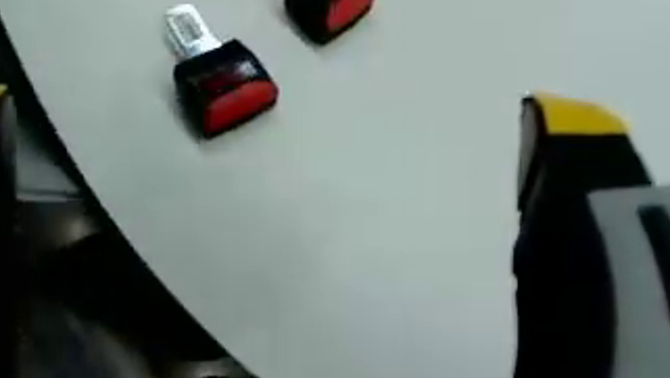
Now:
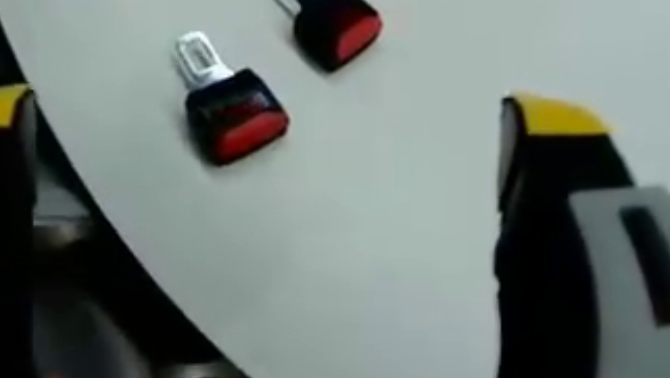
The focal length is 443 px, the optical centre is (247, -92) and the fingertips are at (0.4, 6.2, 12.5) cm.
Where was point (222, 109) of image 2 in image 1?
[210, 80]
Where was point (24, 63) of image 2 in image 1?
[17, 44]
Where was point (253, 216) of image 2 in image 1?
[245, 189]
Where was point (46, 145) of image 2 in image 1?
[37, 125]
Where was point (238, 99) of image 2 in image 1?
[226, 69]
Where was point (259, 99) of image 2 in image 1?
[247, 68]
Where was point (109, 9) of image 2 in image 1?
out of view
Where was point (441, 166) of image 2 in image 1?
[440, 140]
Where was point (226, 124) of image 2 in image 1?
[214, 95]
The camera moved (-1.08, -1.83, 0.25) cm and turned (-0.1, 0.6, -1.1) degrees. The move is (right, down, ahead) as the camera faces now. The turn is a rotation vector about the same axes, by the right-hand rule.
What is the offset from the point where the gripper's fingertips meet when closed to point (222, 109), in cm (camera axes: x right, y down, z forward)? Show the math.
Same point in image 1: (210, 80)
Lens distortion: too large to triangulate
Estimated depth ≈ 23.1 cm
Right of the camera ≈ -1.4 cm
Down from the camera ≈ 11.3 cm
Offset = (right, down, depth) - fingertips = (-1.4, 11.3, 23.1) - (0.4, 6.2, 12.5) = (-1.8, 5.1, 10.6) cm
Between the fingers? no
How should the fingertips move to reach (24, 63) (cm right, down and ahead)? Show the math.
Same point in image 1: (17, 44)
Lens distortion: too large to triangulate
Estimated depth ≈ 26.1 cm
Right of the camera ≈ -15.2 cm
Down from the camera ≈ 10.6 cm
Offset = (right, down, depth) - fingertips = (-15.2, 10.6, 26.1) - (0.4, 6.2, 12.5) = (-15.6, 4.4, 13.6) cm
Between the fingers? no
